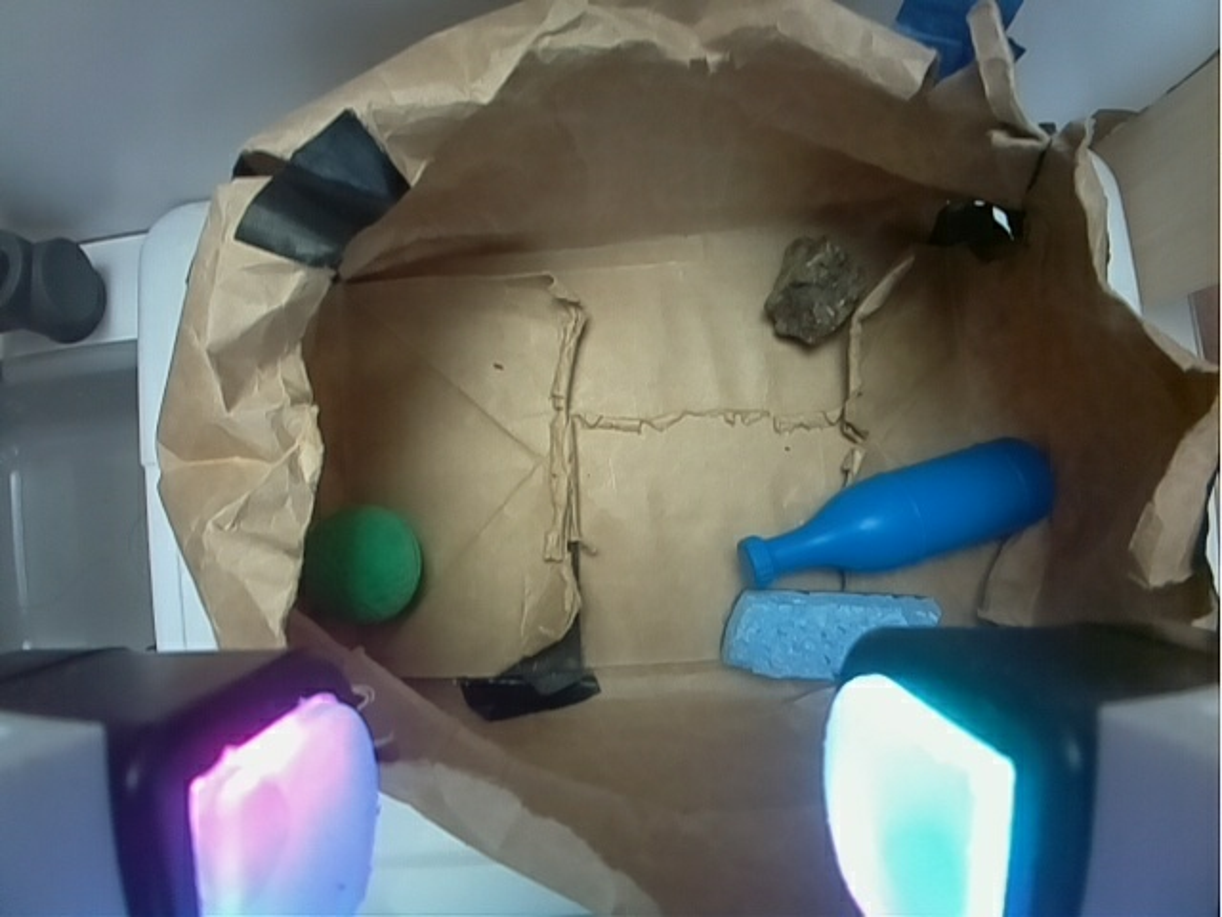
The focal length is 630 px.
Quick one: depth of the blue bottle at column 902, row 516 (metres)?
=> Maybe 0.207 metres.
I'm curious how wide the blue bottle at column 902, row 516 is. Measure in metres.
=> Just about 0.032 metres.
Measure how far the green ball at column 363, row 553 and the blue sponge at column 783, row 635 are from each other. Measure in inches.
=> About 5.6 inches.
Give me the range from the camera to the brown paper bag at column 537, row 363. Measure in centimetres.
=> The camera is 23.9 centimetres from the brown paper bag at column 537, row 363.
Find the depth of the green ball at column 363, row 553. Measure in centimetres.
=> About 20.5 centimetres from the camera.
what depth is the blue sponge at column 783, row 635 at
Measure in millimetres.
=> 212 millimetres.
